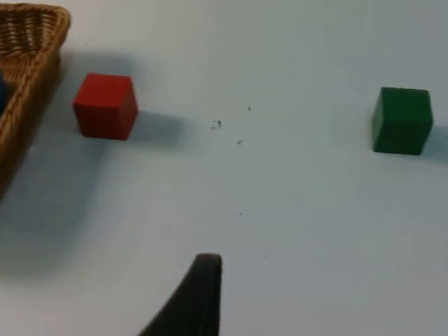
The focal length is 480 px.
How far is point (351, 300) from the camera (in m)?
0.405
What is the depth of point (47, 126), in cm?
54.7
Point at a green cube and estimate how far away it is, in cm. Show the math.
Location: (401, 120)
Edge pixels: (400, 154), (405, 88)
Span in pixels = √((405 - 400)² + (154 - 88)²) = 66 px
Real span ≈ 6.8 cm
Distance from the camera = focal length · real span / span in pixels = 480 · 6.8 / 66 = 49.5 cm
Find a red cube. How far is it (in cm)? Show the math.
Location: (105, 105)
Edge pixels: (72, 103), (137, 109)
Span in pixels = √((137 - 72)² + (109 - 103)²) = 65 px
Real span ≈ 7.3 cm
Distance from the camera = focal length · real span / span in pixels = 480 · 7.3 / 65 = 53.9 cm
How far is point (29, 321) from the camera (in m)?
0.398
